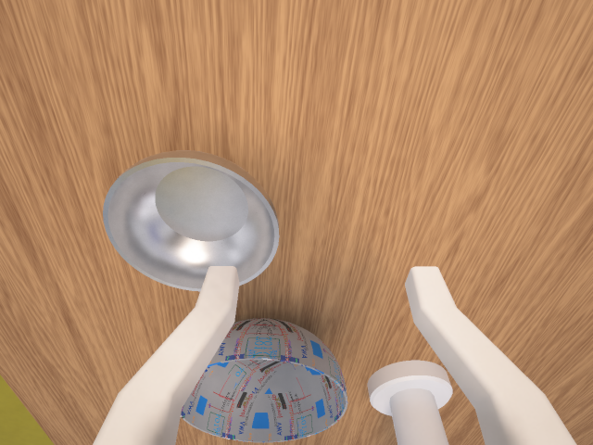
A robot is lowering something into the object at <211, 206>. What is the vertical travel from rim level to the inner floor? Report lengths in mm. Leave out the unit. 30
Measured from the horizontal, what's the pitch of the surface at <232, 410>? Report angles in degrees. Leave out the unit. 73
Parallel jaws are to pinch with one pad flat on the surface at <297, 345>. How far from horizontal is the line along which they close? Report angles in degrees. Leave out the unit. 8
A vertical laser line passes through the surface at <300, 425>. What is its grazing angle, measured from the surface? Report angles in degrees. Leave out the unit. 4
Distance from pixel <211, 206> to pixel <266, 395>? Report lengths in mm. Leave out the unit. 239
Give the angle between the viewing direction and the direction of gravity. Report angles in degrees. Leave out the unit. 38
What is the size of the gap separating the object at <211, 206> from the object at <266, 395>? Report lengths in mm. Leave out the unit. 49
